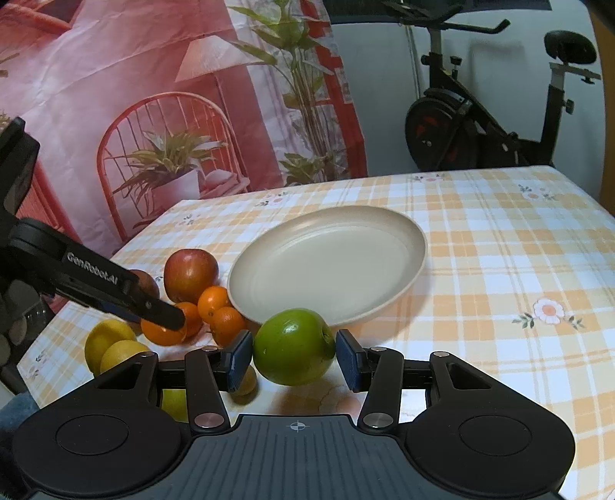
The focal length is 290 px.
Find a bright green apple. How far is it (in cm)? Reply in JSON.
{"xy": [293, 351], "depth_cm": 12.7}
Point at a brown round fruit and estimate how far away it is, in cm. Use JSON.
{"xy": [191, 269], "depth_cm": 28.0}
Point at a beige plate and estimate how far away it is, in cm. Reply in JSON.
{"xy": [340, 262], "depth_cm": 28.7}
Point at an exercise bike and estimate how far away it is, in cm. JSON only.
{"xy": [451, 132], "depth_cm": 102.1}
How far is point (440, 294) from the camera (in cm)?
21.8
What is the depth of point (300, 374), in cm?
12.9
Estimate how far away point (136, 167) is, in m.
0.65
